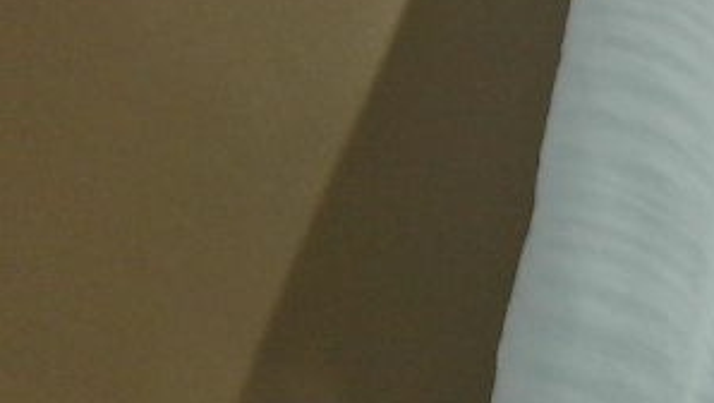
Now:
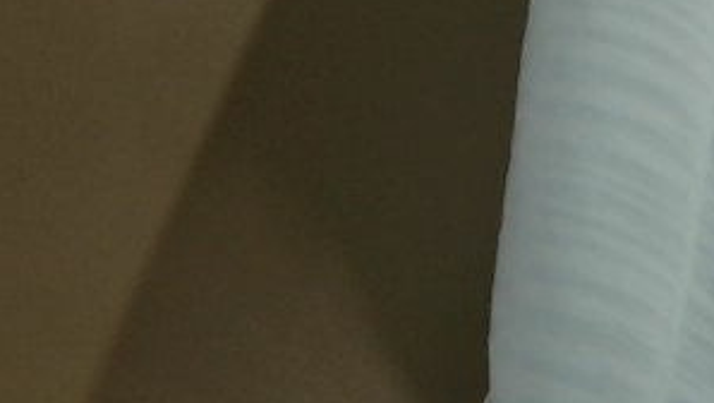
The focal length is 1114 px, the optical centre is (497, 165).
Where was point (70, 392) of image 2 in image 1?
out of view
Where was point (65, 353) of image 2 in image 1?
out of view
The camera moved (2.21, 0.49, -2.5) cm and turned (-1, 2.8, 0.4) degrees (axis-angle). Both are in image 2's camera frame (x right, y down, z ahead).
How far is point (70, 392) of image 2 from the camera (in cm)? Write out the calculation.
In image 1: out of view, so can't triangulate
Estimated depth ≈ 20.4 cm
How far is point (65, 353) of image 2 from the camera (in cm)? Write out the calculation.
In image 1: out of view, so can't triangulate
Estimated depth ≈ 20.3 cm
